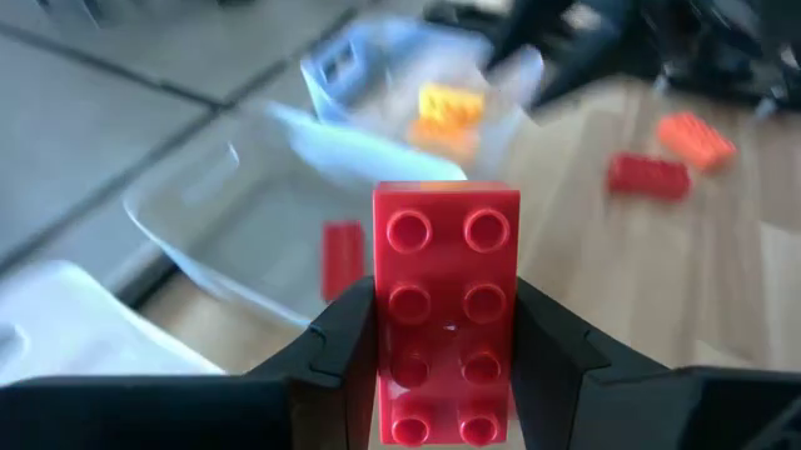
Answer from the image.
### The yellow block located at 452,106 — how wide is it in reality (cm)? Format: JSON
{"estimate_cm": 3.5}

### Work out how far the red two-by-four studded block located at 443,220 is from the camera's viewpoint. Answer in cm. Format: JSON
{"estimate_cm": 8.7}

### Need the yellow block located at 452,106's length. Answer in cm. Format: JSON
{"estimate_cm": 6.6}

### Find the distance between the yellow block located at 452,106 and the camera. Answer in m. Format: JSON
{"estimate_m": 0.404}

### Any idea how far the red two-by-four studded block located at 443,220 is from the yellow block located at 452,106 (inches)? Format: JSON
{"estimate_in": 13.5}

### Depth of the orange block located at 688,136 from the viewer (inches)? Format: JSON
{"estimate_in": 15.2}

